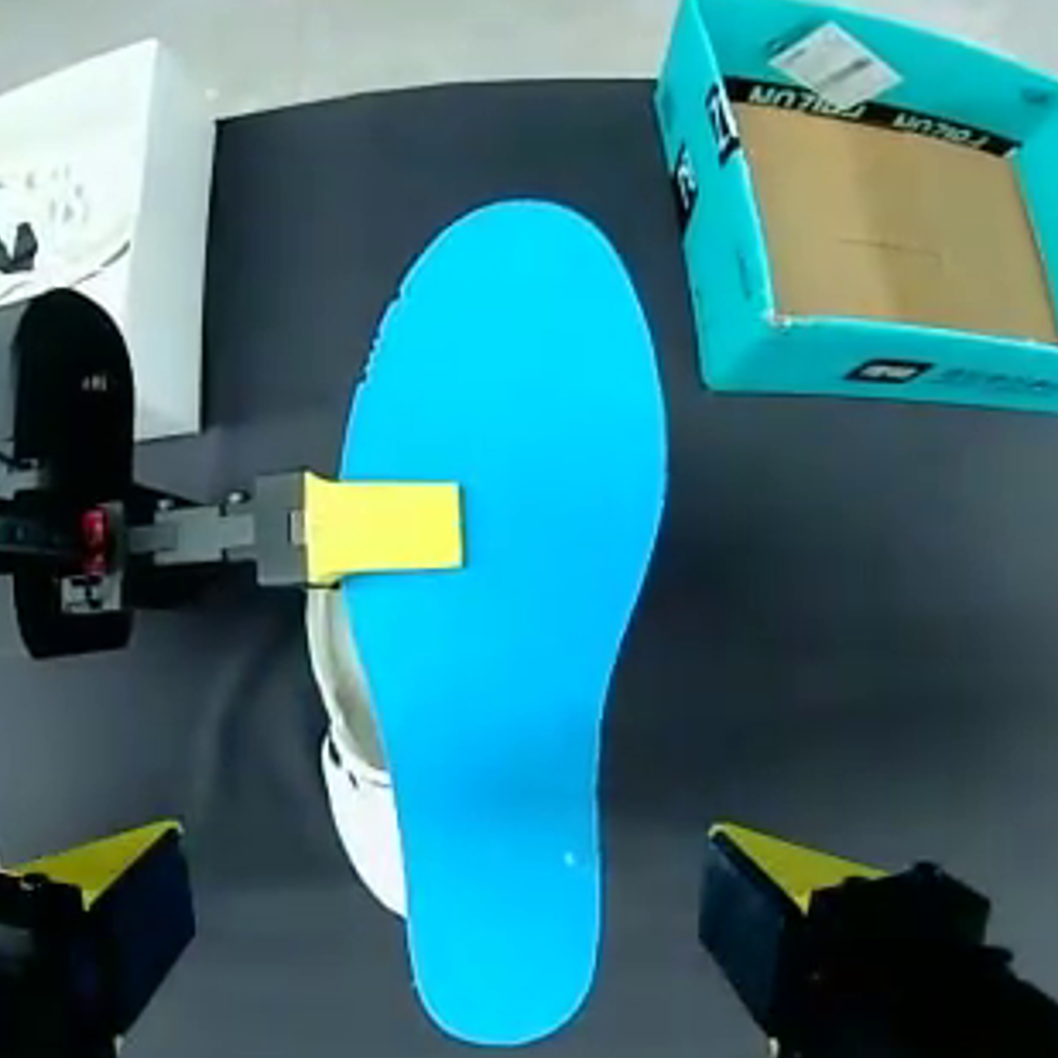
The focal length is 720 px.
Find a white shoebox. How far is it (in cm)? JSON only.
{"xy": [90, 162], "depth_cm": 49.6}
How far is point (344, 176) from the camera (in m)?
0.538
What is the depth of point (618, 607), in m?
0.186
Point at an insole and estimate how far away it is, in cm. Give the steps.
Pixel: (508, 385)
Endpoints: (354, 623), (624, 623)
Apparent span = 624 − 354 = 270 px
Real span ≈ 7.2 cm
Depth = focal length × real span / apparent span = 720 × 7.2 / 270 = 19.2 cm
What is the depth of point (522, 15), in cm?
130.7
